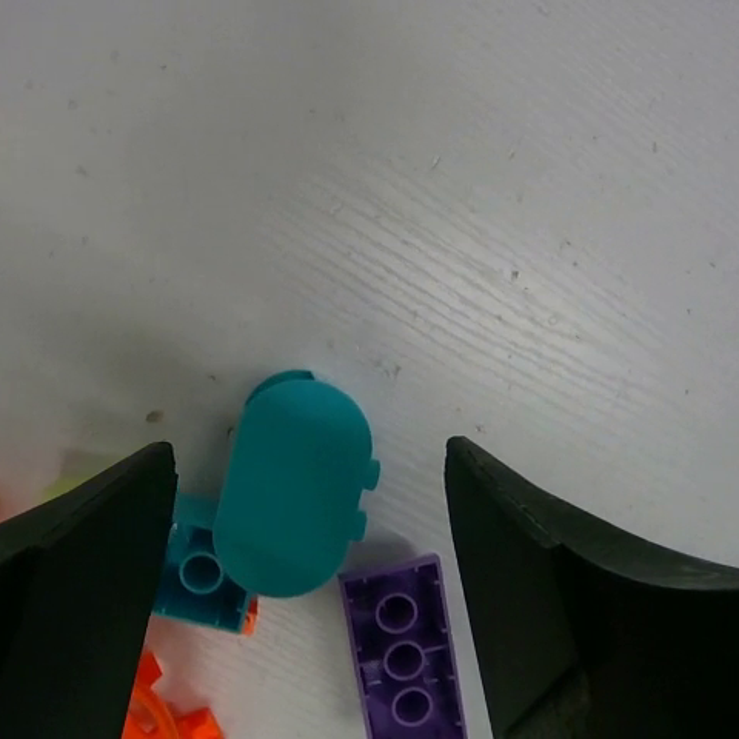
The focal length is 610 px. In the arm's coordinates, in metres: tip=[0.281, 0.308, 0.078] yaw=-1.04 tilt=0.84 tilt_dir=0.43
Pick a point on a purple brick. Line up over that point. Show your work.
Purple brick: pixel (394, 604)
Spot straight below the gripper: (305, 440)
Gap right in the picture ~ 0.028 m
Gap up in the picture ~ -0.056 m
Picture right, in the arm's axes = (cos(yaw), sin(yaw)) = (cos(-1.04), sin(-1.04)) = (0.506, -0.862)
Picture up, in the arm's axes = (-sin(yaw), cos(yaw)) = (0.862, 0.506)
Move = gap right * picture right + gap up * picture up = 0.028 * (0.506, -0.862) + (-0.056) * (0.862, 0.506) = (-0.034, -0.052) m
New position = tip + move = (0.281, 0.308) + (-0.034, -0.052) = (0.247, 0.256) m
Distance to move = sqrt((-0.034)**2 + (-0.052)**2) = 0.062 m
Lined up to begin with (within 0.02 m)? 0.062 >= 0.02, so no
